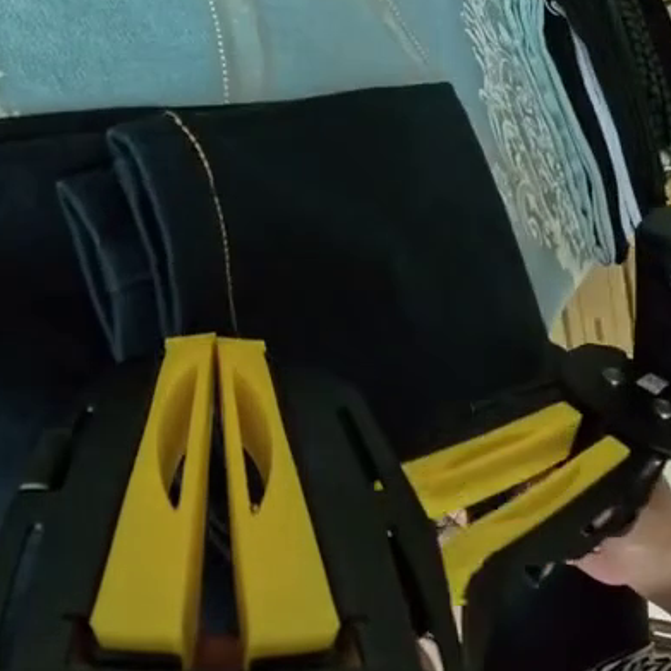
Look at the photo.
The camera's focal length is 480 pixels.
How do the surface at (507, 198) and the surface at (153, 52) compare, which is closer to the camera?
The surface at (153, 52)

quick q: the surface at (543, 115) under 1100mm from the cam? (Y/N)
Y

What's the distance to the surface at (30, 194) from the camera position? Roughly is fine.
194mm

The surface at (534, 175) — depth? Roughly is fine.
706mm

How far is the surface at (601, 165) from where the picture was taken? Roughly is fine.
800mm

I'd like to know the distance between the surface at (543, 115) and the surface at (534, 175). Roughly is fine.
186mm

